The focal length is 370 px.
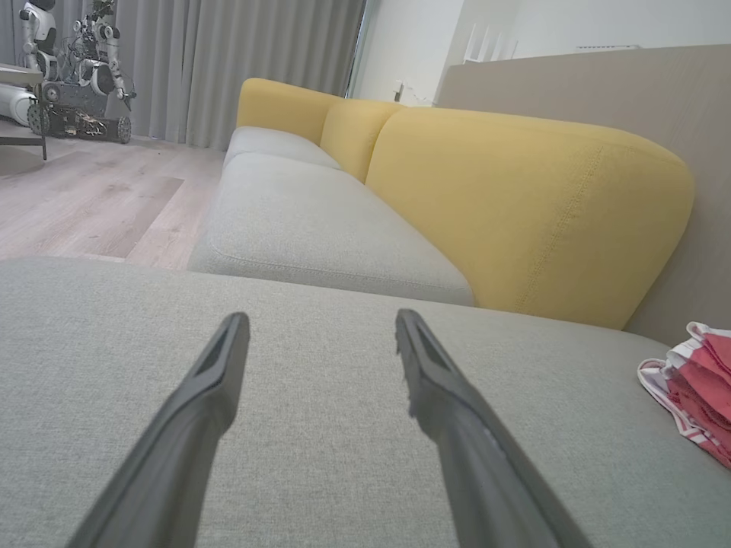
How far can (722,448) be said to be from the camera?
0.371 meters

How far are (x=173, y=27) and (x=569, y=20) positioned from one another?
301.1cm

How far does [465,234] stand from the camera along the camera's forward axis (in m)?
0.929

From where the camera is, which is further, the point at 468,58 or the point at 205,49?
the point at 205,49

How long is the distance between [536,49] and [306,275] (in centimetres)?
164.7

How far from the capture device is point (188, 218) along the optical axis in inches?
65.12

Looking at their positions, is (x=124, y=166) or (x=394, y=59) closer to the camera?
(x=124, y=166)

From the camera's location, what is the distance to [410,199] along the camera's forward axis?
1241 millimetres

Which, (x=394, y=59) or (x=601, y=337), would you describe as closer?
(x=601, y=337)

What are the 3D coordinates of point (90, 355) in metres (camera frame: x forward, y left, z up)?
(0.267, 0.218, -0.064)

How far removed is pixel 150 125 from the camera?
3.221 metres

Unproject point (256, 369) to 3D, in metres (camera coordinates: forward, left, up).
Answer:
(0.303, 0.092, -0.081)

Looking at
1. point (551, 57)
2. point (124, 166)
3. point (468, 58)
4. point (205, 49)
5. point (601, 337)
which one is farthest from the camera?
point (205, 49)

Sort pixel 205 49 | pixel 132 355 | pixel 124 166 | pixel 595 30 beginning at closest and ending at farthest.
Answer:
pixel 132 355 → pixel 595 30 → pixel 124 166 → pixel 205 49

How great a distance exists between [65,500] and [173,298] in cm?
22.6

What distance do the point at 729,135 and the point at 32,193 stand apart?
7.280ft

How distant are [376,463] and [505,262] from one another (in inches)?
24.32

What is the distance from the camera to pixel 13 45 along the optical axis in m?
2.481

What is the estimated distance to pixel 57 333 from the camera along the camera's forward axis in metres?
0.280

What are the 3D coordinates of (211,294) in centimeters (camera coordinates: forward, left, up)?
(40.3, 17.4, -2.3)

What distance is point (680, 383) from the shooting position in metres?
0.418

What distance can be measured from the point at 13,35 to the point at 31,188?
208.6 cm

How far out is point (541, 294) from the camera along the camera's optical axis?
0.755 metres
